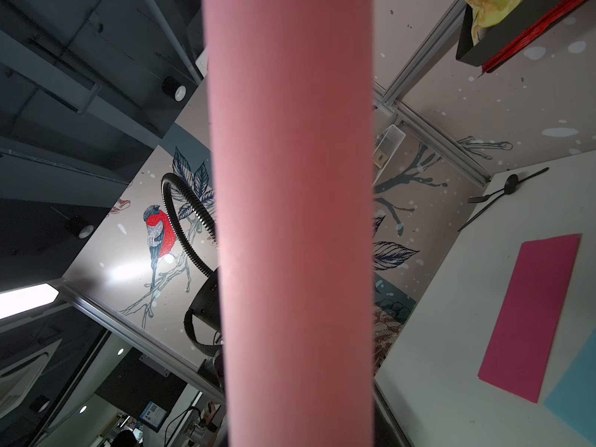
(1) How do the surface at <402, 25> and the surface at <86, 101> compare, which is closer to the camera? Return JSON.
Solution: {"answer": "surface at <402, 25>"}
(2) Tell me the distance from the viewpoint to the surface at <422, 141>. Give it in inches. Roughly is fine. Return JSON.
Solution: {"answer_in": 34}
(3) Give me the range from the camera to the surface at <131, 335>. Give it in inches. Roughly is fine. Return JSON.
Solution: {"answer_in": 31}
(4) Determine whether the surface at <197, 384> is located at a distance greater than 20 inches from the camera. Return JSON.
Solution: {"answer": true}
